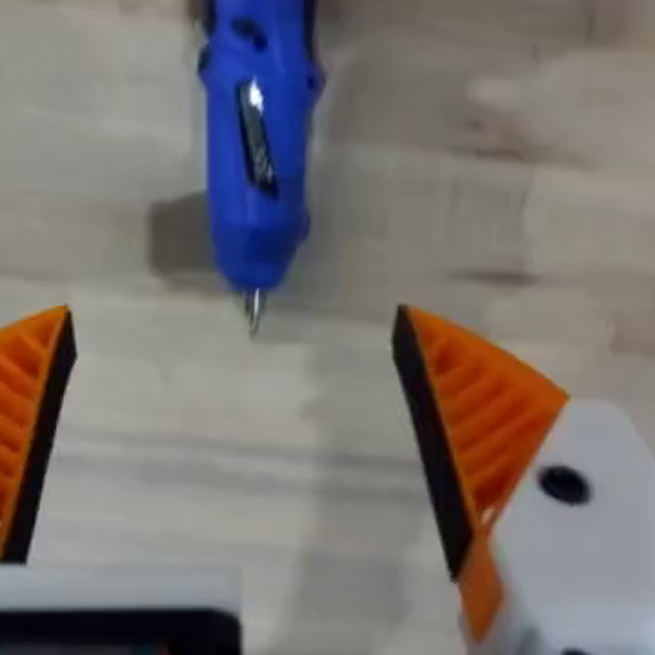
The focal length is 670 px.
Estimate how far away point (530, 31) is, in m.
0.323
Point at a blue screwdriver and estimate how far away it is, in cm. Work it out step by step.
Location: (262, 75)
Edges: (208, 167), (306, 167)
Span in the image = 306 − 208 = 98 px
True span ≈ 4.6 cm
Depth = focal length × true span / span in the image = 670 × 4.6 / 98 = 31.4 cm
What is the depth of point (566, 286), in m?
0.358
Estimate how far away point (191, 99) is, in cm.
33.6
